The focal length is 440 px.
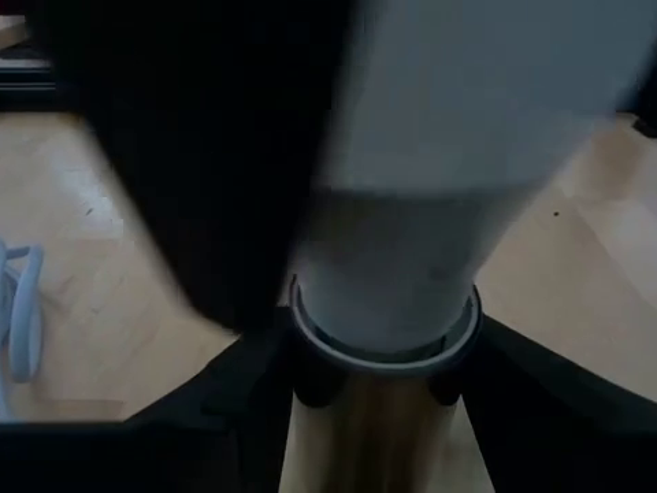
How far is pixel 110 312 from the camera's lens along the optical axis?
0.195m

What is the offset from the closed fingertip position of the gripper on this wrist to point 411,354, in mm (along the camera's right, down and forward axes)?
(3, -1, -30)

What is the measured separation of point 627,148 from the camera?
0.326 m

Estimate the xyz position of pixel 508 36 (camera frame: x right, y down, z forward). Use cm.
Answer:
(1.8, -2.1, 4.3)

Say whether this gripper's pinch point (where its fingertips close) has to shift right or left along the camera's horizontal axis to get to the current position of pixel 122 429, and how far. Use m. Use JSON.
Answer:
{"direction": "left", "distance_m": 0.028}

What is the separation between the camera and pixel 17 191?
282 millimetres

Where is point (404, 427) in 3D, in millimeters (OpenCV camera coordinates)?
(15, 37, 88)

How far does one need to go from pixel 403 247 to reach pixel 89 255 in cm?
21.6

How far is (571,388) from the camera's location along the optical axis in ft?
0.214

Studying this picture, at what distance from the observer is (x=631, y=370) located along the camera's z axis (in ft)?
0.546

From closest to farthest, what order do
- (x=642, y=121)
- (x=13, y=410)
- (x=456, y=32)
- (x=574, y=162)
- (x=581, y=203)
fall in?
1. (x=456, y=32)
2. (x=13, y=410)
3. (x=581, y=203)
4. (x=574, y=162)
5. (x=642, y=121)

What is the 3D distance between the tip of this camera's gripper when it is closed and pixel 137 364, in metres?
0.109

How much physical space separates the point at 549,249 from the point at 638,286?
43 mm

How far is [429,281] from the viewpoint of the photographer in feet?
0.212

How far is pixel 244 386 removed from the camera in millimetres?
67

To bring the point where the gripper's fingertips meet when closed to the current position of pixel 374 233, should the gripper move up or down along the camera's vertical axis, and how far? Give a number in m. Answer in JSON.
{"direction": "up", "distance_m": 0.022}

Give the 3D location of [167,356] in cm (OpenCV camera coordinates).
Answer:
(-6.3, 4.4, 17.5)

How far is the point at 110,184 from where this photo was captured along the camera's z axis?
0.289 metres

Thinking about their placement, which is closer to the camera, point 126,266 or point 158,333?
point 158,333

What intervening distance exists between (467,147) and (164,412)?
0.051m

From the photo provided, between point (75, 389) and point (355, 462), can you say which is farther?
point (75, 389)

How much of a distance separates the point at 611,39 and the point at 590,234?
0.742 feet

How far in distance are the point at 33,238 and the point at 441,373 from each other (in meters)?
0.243

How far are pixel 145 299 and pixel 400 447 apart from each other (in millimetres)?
149

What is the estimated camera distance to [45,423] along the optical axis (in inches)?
1.45

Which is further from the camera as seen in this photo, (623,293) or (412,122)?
(623,293)

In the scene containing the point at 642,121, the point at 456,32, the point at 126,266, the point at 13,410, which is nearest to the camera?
the point at 456,32
